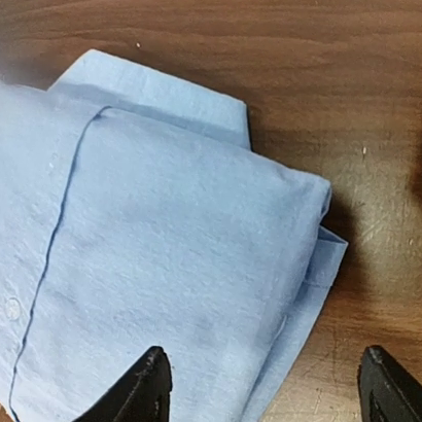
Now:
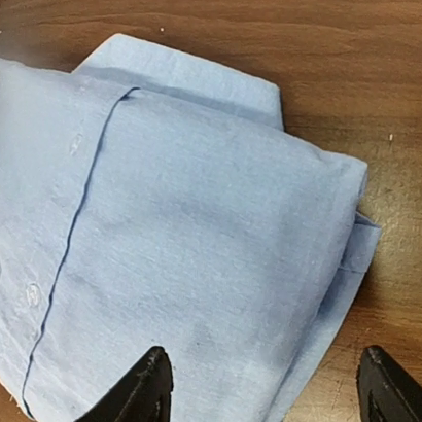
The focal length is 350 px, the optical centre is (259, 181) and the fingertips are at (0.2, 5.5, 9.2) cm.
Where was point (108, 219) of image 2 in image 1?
[83, 237]
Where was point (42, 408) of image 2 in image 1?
[29, 416]
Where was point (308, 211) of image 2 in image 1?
[272, 229]
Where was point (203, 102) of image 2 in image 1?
[171, 121]
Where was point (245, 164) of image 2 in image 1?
[211, 184]
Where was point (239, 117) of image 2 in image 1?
[205, 137]
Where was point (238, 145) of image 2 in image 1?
[204, 166]
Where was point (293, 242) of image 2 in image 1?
[258, 259]
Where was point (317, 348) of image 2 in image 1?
[285, 358]
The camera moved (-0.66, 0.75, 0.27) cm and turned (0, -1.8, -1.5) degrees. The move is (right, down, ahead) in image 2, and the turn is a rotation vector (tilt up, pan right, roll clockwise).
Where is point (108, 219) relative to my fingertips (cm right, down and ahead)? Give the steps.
In image 1: (83, 237)
Lens distortion: too large to triangulate
Depth by eye ≈ 15.0 cm
Right of the camera ≈ -7.0 cm
Down from the camera ≈ 1.8 cm
Offset = (right, down, depth) − fingertips = (-7.0, 1.8, 15.0) − (0.2, 5.5, 9.2) = (-7.2, -3.7, 5.8) cm
Between the fingers? no
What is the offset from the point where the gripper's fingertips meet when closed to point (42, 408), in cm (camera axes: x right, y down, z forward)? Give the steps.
In image 1: (29, 416)
Lens distortion: too large to triangulate
Depth by eye ≈ 14.7 cm
Right of the camera ≈ -12.7 cm
Down from the camera ≈ 13.3 cm
Offset = (right, down, depth) − fingertips = (-12.7, 13.3, 14.7) − (0.2, 5.5, 9.2) = (-12.9, 7.8, 5.5) cm
Between the fingers? no
